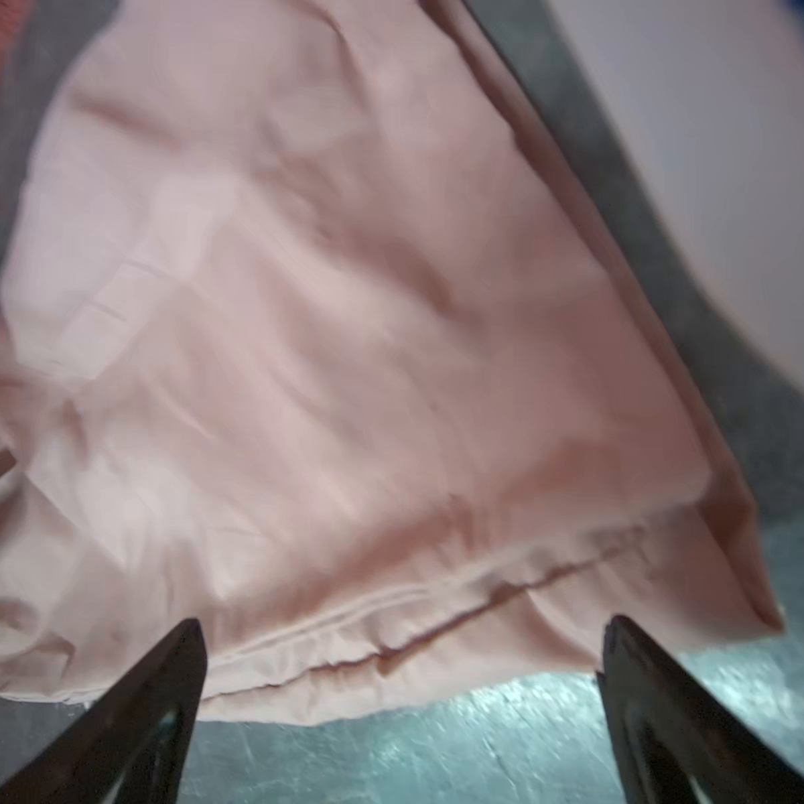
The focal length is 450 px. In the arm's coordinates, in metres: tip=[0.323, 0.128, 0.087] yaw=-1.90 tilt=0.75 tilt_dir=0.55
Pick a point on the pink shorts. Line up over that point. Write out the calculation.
Pink shorts: pixel (319, 350)
Spot straight below the gripper: (498, 560)
Error right in the image ≈ -0.068 m
Error up in the image ≈ 0.063 m
Image right, in the arm's axes = (cos(yaw), sin(yaw)) = (cos(-1.90), sin(-1.90)) = (-0.323, -0.946)
Image up, in the arm's axes = (-sin(yaw), cos(yaw)) = (0.946, -0.323)
Move = error right · image right + error up · image up = -0.068 · (-0.323, -0.946) + 0.063 · (0.946, -0.323) = (0.082, 0.044) m
New position = tip + move = (0.323, 0.128) + (0.082, 0.044) = (0.405, 0.172) m
Length of the move = √(0.082² + 0.044²) = 0.093 m
Lined up to begin with (within 0.02 m)? 0.093 ≥ 0.02, so no
